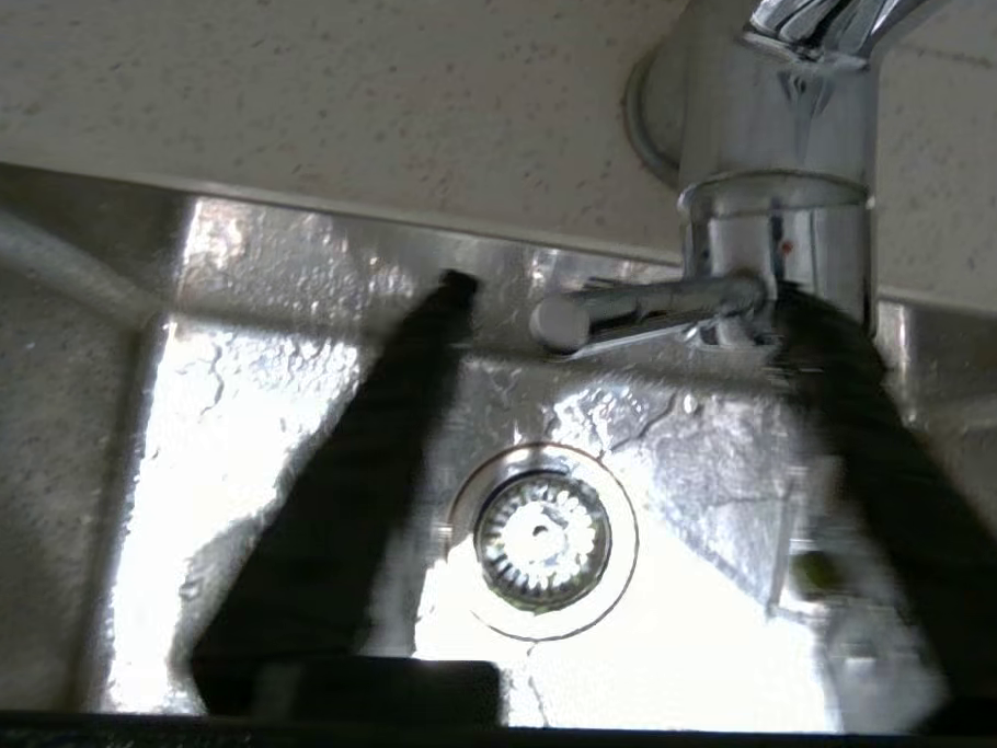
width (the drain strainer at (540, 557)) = 10.7 cm.
